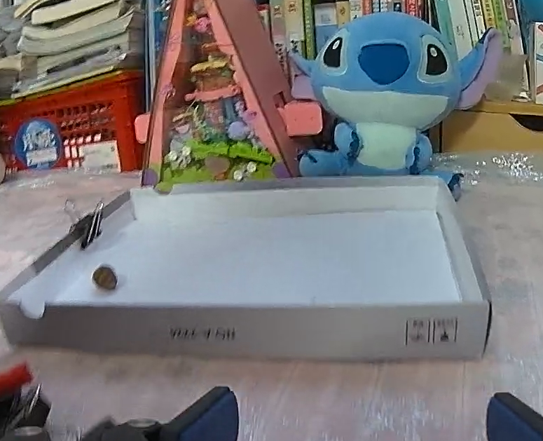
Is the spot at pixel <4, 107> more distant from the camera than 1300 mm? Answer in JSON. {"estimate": false}
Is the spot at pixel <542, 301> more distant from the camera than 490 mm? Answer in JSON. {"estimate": false}
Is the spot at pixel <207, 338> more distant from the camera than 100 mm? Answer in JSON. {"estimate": true}
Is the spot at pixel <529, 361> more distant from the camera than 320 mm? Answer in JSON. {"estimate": false}
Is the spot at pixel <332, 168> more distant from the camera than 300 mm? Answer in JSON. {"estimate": true}
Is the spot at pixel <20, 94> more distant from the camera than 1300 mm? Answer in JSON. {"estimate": false}
